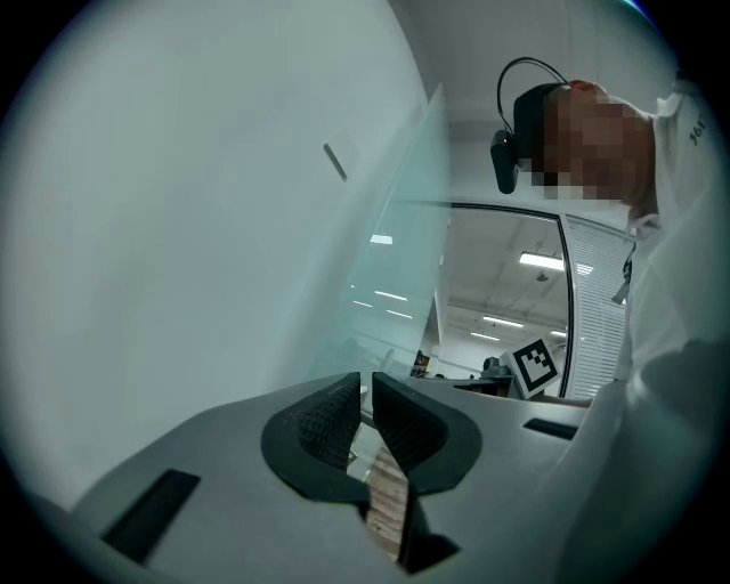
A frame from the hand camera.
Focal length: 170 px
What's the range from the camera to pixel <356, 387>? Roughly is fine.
~95 mm.
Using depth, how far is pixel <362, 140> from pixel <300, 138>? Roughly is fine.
~176 mm.
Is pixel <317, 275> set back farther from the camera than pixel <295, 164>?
Yes.
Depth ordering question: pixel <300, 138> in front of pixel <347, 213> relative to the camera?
Yes.
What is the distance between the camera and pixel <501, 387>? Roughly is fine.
~172 mm.
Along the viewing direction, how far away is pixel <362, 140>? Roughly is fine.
~312 mm.
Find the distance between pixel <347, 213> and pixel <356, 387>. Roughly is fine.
~324 mm.
